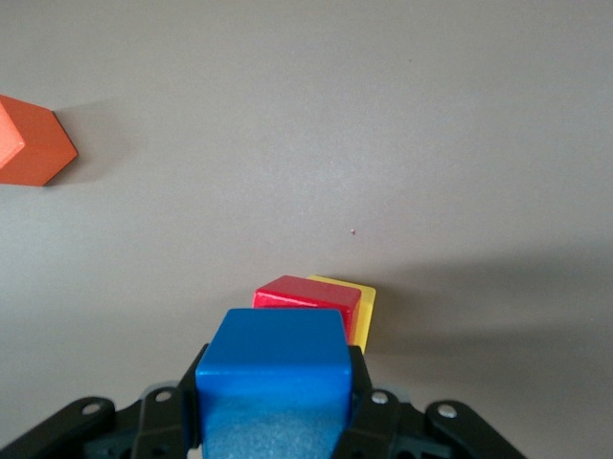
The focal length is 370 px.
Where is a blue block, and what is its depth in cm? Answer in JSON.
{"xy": [273, 372], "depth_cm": 12.0}
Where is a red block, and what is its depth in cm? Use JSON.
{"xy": [285, 292], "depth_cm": 18.6}
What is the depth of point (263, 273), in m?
0.29
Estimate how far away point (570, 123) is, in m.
0.24
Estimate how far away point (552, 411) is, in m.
0.24
